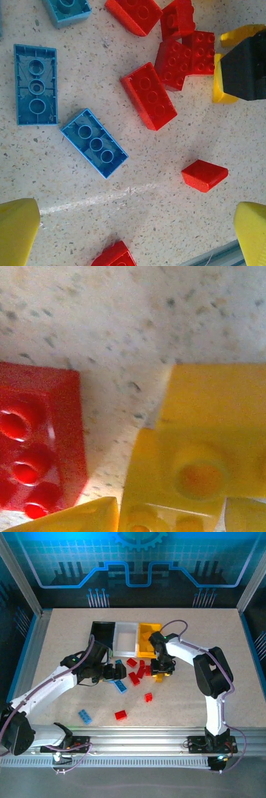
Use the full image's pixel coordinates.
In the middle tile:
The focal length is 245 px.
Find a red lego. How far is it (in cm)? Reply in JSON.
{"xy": [24, 446], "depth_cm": 6.8}
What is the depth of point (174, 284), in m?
0.06
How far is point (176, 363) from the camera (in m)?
0.07
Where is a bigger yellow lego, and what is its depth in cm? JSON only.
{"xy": [247, 434], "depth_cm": 3.9}
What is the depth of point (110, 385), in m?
0.08
